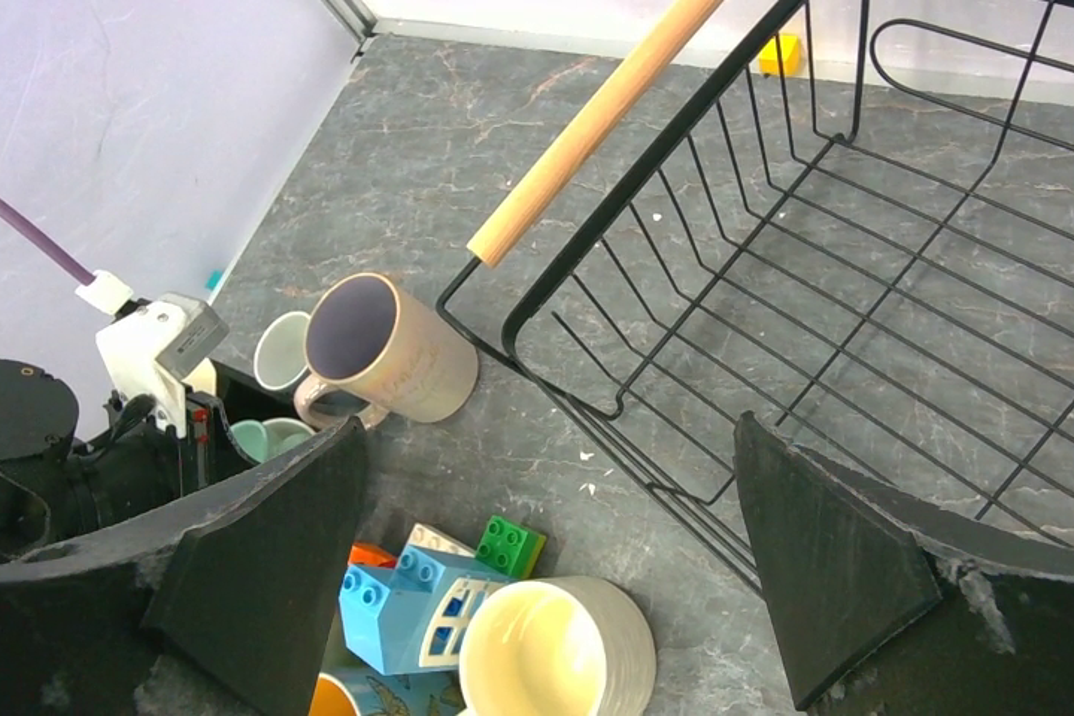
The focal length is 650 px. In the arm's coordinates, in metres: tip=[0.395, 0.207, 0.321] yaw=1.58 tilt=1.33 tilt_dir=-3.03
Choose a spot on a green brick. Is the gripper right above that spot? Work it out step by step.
Green brick: at (509, 551)
Where the gripper would land: (741, 568)
Error right in the image ~ -0.147 m
Error up in the image ~ 0.014 m
Image right, in the arm's axes = (cos(yaw), sin(yaw)) = (cos(1.58), sin(1.58)) = (-0.009, 1.000)
Image up, in the arm's axes = (-sin(yaw), cos(yaw)) = (-1.000, -0.009)
Move = error right * image right + error up * image up = -0.147 * (-0.009, 1.000) + 0.014 * (-1.000, -0.009) = (-0.013, -0.147) m
New position = tip + move = (0.395, 0.207) + (-0.013, -0.147) = (0.382, 0.060) m
Length of the move = sqrt((-0.013)**2 + (-0.147)**2) = 0.148 m
Lined up (within 0.02 m)? 0.148 >= 0.02, so no
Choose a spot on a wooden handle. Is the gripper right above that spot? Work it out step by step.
Wooden handle: at (583, 134)
Where the gripper would land: (741, 568)
Error right in the image ~ -0.026 m
Error up in the image ~ 0.189 m
Image right, in the arm's axes = (cos(yaw), sin(yaw)) = (cos(1.58), sin(1.58)) = (-0.009, 1.000)
Image up, in the arm's axes = (-sin(yaw), cos(yaw)) = (-1.000, -0.009)
Move = error right * image right + error up * image up = -0.026 * (-0.009, 1.000) + 0.189 * (-1.000, -0.009) = (-0.189, -0.028) m
New position = tip + move = (0.395, 0.207) + (-0.189, -0.028) = (0.206, 0.179) m
Length of the move = sqrt((-0.189)**2 + (-0.028)**2) = 0.191 m
Lined up (within 0.02 m)? 0.191 >= 0.02, so no
